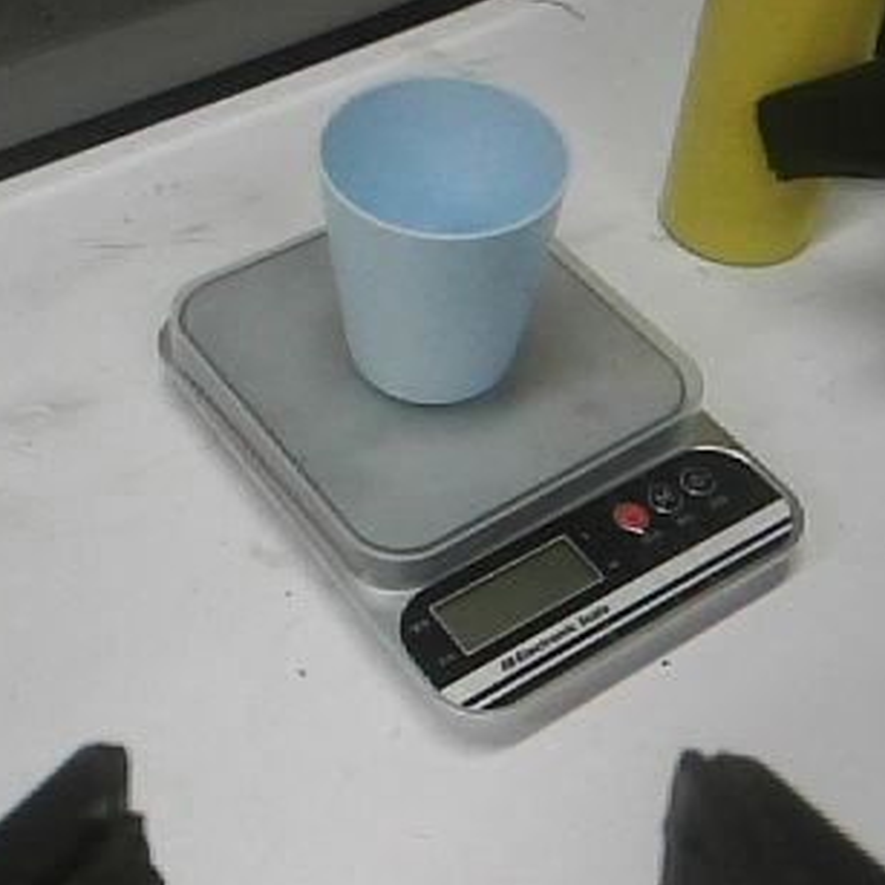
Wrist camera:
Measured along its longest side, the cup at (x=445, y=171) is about 10.0 cm.
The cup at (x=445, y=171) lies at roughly 45.5 cm from the camera.
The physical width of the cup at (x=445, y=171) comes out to 6.5 cm.
